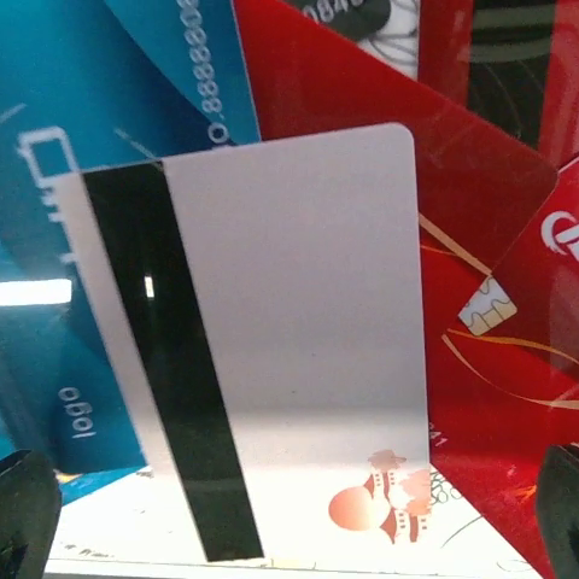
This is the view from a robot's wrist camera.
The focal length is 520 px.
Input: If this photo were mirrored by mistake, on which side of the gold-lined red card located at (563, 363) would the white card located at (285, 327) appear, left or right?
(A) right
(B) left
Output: (A) right
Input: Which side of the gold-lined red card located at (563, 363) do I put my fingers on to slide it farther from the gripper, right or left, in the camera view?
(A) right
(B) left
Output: (B) left
